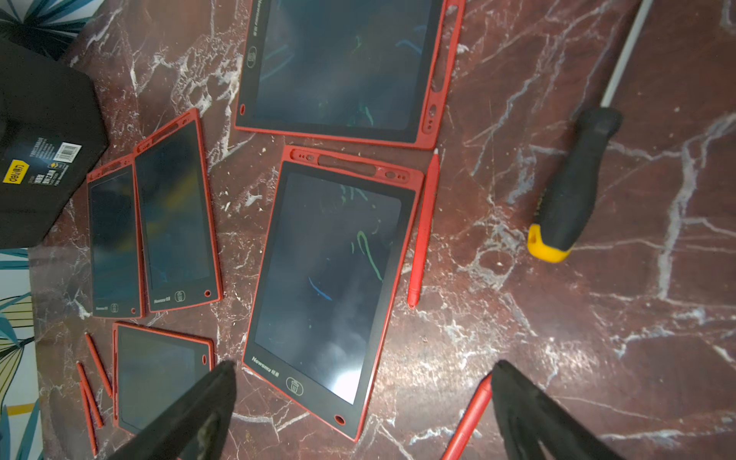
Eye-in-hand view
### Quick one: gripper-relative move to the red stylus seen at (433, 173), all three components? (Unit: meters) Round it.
0.05 metres to the right, 0.03 metres up, 0.13 metres forward

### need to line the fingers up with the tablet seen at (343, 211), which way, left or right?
left

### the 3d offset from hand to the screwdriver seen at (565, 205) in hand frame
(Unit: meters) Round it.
0.11 metres to the right, 0.03 metres up, 0.07 metres forward

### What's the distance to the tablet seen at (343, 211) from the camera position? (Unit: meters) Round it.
approx. 0.23 metres

